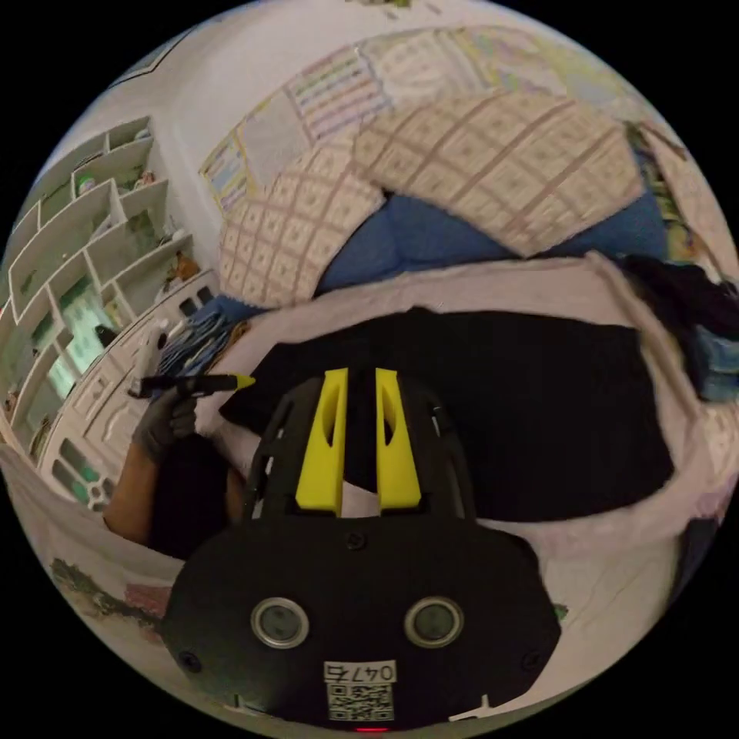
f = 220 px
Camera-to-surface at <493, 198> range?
41.5 centimetres, roughly.

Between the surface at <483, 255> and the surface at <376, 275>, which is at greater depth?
the surface at <376, 275>

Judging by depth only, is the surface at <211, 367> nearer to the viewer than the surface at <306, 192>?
No.

